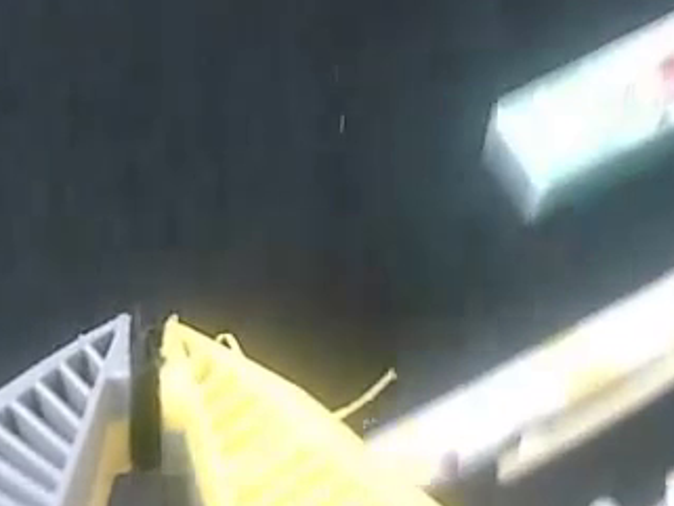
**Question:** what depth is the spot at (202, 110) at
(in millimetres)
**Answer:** 201 millimetres

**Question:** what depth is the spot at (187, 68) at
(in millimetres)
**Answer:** 205 millimetres

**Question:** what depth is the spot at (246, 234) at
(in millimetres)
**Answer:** 190 millimetres

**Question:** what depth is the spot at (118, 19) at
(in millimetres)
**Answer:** 211 millimetres

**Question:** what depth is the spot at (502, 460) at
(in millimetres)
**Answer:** 163 millimetres

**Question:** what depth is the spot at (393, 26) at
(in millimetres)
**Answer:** 206 millimetres

